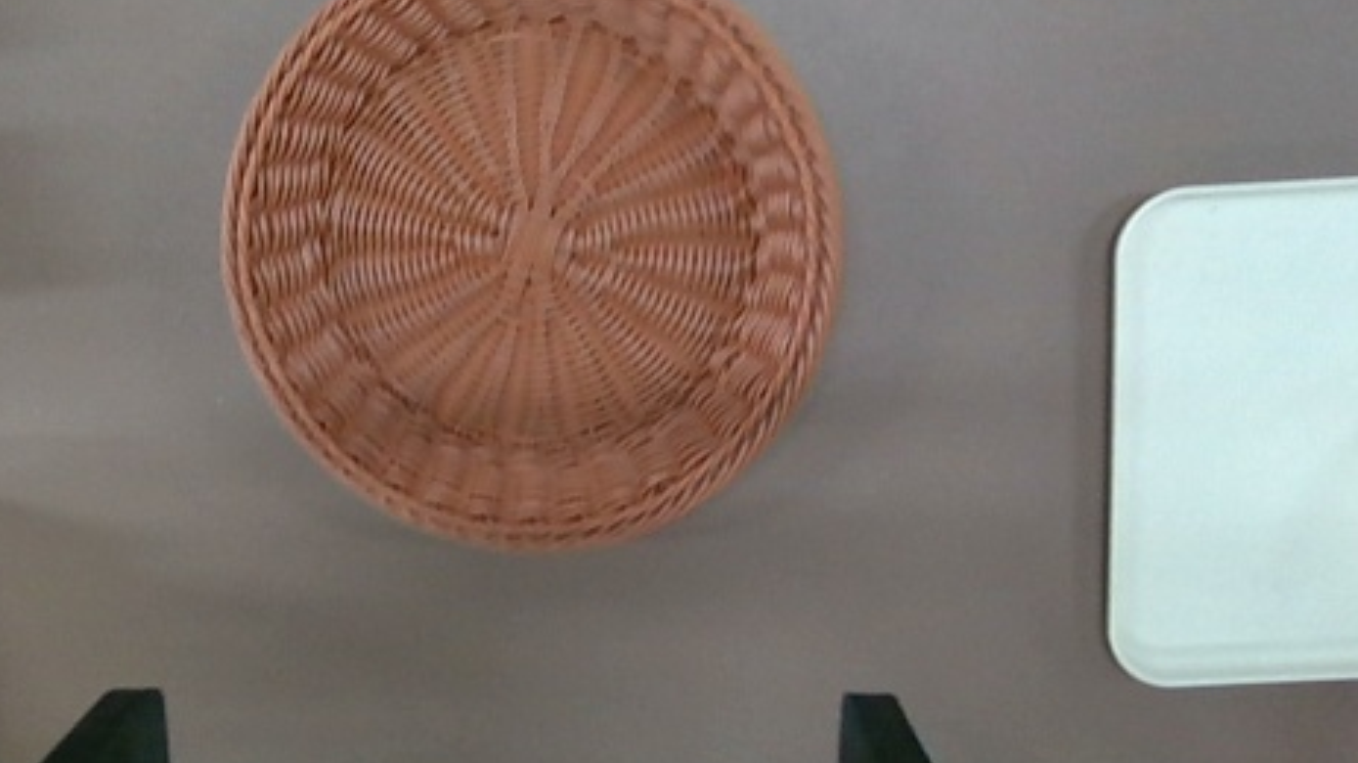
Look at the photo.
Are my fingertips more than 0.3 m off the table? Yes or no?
Yes

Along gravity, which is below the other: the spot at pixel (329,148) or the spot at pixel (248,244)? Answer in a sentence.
The spot at pixel (329,148) is lower.

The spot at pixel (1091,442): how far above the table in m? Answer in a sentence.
Its height is 0.000 m.

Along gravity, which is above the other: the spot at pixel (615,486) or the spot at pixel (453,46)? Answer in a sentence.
The spot at pixel (615,486) is higher.

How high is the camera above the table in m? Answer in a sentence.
It's 0.590 m up.

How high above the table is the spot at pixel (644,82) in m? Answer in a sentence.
It's 0.016 m up.

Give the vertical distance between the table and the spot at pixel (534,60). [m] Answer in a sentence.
Its height is 0.016 m.

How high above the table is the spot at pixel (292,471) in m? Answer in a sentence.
It's 0.000 m up.

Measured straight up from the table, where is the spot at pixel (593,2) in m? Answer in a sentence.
Its height is 0.034 m.

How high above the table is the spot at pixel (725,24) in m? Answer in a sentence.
It's 0.061 m up.

